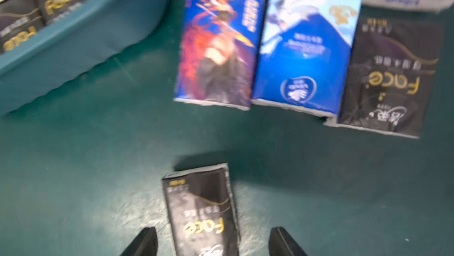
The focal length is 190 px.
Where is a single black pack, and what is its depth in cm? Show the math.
Position in the image: (203, 216)
Edges: (169, 221), (235, 209)
Apparent size = sqrt((235 - 169)**2 + (221 - 209)**2) = 67 px
Real size ~ 4.9 cm
Distance from the camera = focal length * real size / apparent size = 190 * 4.9 / 67 = 13.9 cm
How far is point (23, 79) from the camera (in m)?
0.130
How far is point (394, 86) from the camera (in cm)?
11.8
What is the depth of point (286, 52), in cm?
11.9
